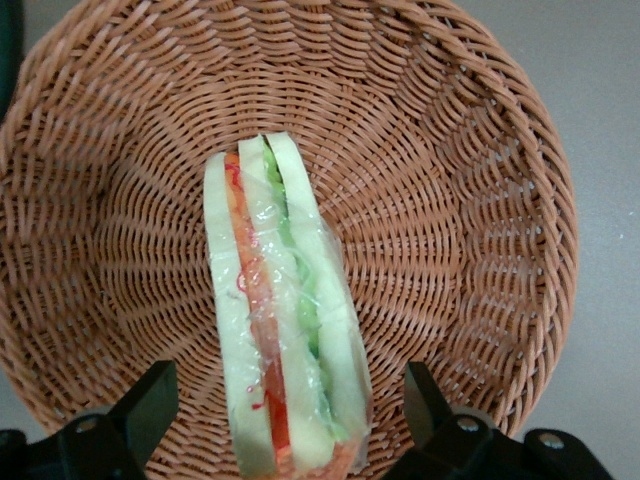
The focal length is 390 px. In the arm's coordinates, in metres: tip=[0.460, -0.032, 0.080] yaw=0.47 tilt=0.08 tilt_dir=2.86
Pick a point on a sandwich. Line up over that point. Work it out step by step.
Sandwich: at (282, 330)
Spot straight below the gripper: (293, 369)
Error right in the image ≈ 0.000 m
Error up in the image ≈ 0.027 m
Image right, in the arm's axes = (cos(yaw), sin(yaw)) = (cos(0.47), sin(0.47)) = (0.892, 0.453)
Image up, in the arm's axes = (-sin(yaw), cos(yaw)) = (-0.453, 0.892)
Move = error right × image right + error up × image up = 0.000 × (0.892, 0.453) + 0.027 × (-0.453, 0.892) = (-0.012, 0.024) m
New position = tip + move = (0.460, -0.032) + (-0.012, 0.024) = (0.448, -0.008) m
Distance to move = √((-0.012)² + 0.024²) = 0.027 m
Lined up already (within 0.02 m)? 0.027 ≥ 0.02, so no
